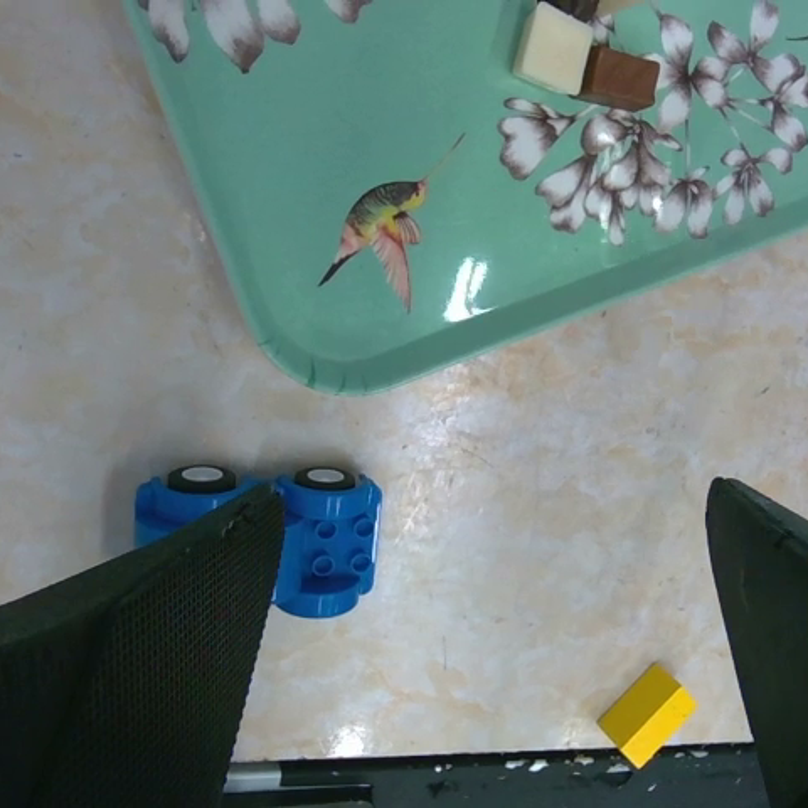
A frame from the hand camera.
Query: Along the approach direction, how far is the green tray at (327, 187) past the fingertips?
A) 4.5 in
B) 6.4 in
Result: B
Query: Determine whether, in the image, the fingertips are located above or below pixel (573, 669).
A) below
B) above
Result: B
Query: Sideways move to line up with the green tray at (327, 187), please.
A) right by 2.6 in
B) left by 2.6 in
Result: B
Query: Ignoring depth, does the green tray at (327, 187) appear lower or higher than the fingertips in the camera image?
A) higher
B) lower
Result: A
